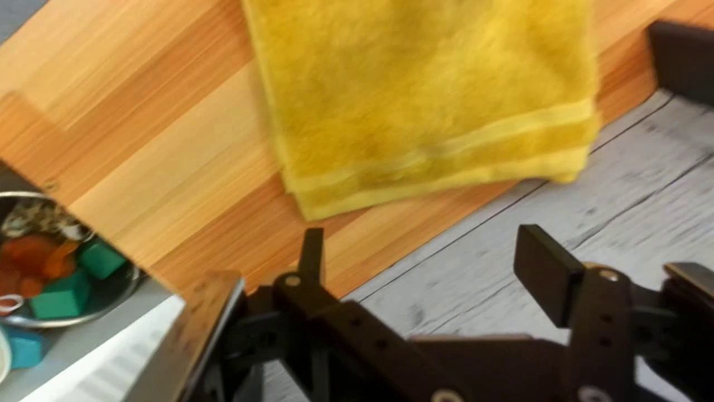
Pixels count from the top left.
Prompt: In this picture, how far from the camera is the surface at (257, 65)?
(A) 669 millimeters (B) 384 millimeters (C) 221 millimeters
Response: (C)

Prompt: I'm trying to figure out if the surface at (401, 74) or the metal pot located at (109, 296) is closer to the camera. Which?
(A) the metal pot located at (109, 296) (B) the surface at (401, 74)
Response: (B)

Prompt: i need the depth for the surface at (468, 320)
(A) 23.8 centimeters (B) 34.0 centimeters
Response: (A)

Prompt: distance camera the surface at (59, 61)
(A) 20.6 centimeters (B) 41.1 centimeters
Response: (A)

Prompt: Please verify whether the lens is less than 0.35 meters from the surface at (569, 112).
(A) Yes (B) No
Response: (A)

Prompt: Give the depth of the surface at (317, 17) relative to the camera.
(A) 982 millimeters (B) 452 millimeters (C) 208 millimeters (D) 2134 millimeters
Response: (C)

